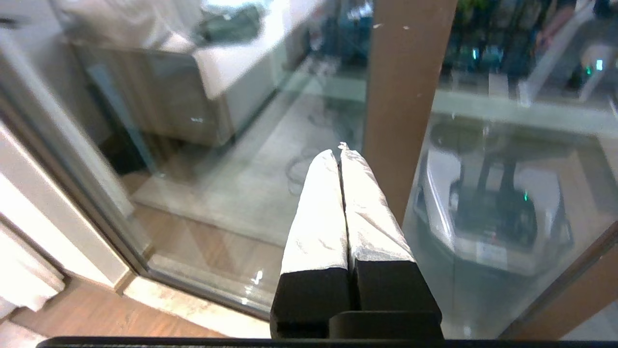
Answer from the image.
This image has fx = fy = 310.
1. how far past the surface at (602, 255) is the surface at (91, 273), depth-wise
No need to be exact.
by 0.70 m
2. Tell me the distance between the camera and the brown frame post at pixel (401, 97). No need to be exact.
It's 0.36 m away.
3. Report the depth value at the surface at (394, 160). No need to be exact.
That's 0.43 m.
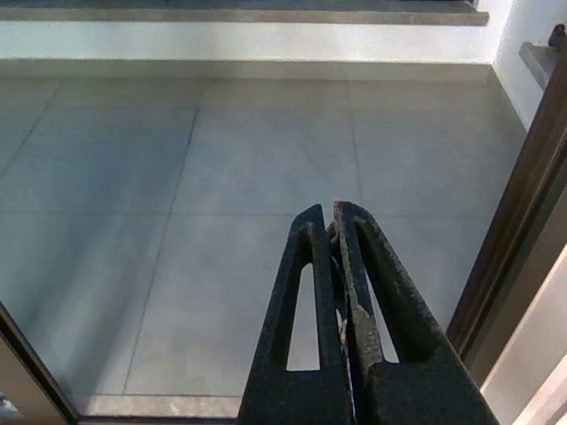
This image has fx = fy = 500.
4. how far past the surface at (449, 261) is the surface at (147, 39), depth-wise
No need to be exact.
by 0.58 m
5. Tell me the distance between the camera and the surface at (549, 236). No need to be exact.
It's 0.51 m away.
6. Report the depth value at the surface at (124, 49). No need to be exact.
That's 1.92 m.
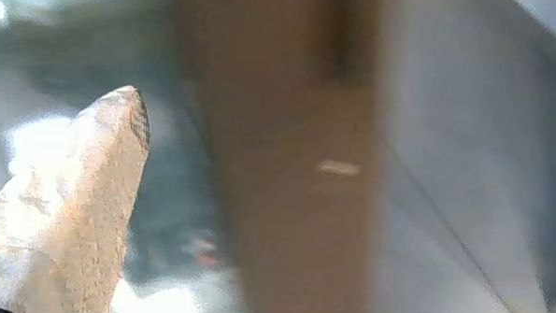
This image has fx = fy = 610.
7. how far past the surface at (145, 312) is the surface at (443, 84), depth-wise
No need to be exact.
by 0.31 m
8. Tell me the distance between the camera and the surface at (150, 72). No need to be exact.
It's 1.64 m away.
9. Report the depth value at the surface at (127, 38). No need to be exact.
That's 1.72 m.
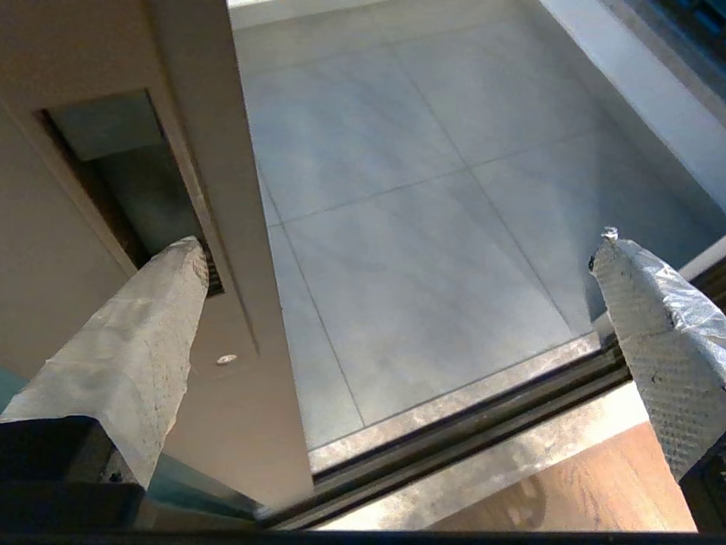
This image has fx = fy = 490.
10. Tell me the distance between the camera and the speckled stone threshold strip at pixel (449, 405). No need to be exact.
It's 1.14 m away.
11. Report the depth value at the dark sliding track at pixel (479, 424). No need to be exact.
That's 1.10 m.
